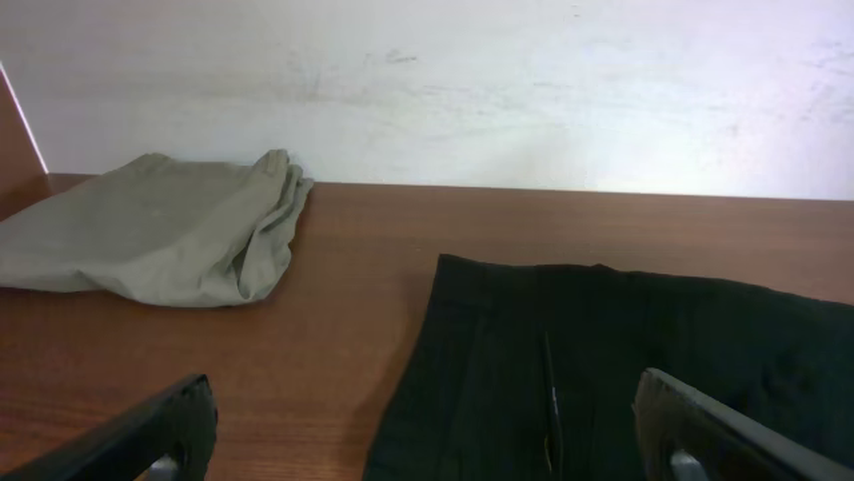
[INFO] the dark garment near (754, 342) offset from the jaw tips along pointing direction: 0.21 metres
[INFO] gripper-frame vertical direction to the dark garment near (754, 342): down
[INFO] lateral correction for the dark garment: right
